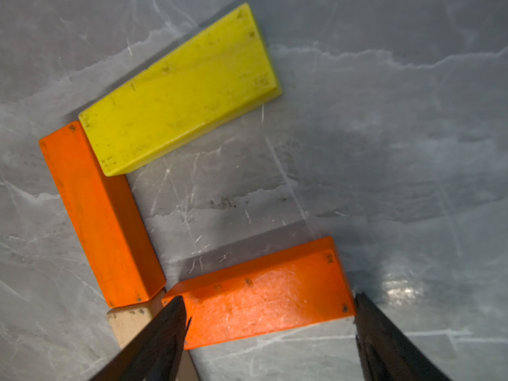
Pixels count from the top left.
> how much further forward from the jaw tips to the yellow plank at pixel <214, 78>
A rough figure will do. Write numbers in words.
Three centimetres.
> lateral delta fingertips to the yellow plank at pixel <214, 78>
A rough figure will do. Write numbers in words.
Left two centimetres.
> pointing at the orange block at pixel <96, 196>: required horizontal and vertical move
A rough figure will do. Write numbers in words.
Left nine centimetres; up four centimetres.
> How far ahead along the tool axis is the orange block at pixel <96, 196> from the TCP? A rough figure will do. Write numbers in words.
Three centimetres.
